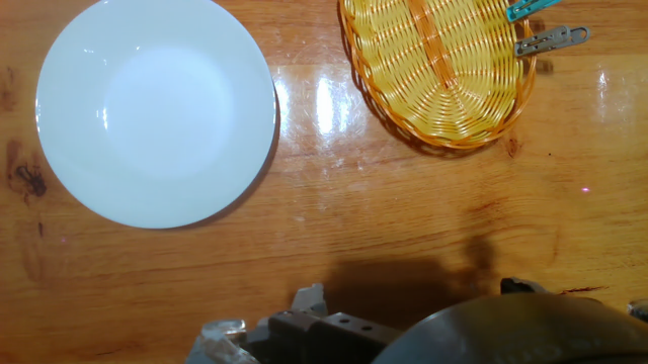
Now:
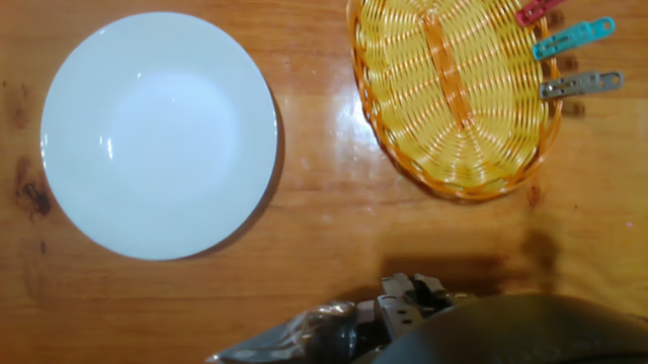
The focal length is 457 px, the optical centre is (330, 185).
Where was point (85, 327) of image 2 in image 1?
[90, 303]
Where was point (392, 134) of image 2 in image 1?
[383, 96]
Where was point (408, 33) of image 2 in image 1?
[392, 2]
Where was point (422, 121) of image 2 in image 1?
[409, 84]
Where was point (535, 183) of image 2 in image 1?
[512, 135]
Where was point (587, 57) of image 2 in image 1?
[553, 20]
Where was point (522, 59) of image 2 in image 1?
[497, 22]
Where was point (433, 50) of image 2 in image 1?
[416, 17]
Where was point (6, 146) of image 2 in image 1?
out of view
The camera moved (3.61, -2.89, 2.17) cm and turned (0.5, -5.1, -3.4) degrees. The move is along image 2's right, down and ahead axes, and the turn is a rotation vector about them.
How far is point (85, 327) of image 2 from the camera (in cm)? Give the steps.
In image 1: (90, 303)
Lens distortion: small
Corrected for the turn = (90, 303) rotated by (-0.5, 5.1, 3.4) degrees = (133, 290)
Parallax in x = 133 - 85 = 48 px
Pixels from centre = 133 - 330 = -197 px
Depth = (focal length * move right - pixels from centre * move ahead) / parallax = (457 * 3.61 - (-197) * 2.17) / 48 = (1649.77 - (-427.49)) / 48 = 2077.26 / 48 = 43.3 cm
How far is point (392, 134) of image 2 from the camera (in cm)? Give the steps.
In image 1: (383, 96)
Lens distortion: small
Corrected for the turn = (383, 96) rotated by (-0.5, 5.1, 3.4) degrees = (430, 103)
Parallax in x = 430 - 392 = 38 px
Pixels from centre = 430 - 330 = 100 px
Depth = (focal length * move right - pixels from centre * move ahead) / parallax = (457 * 3.61 - 100 * 2.17) / 38 = (1649.77 - 217) / 38 = 1432.77 / 38 = 37.7 cm
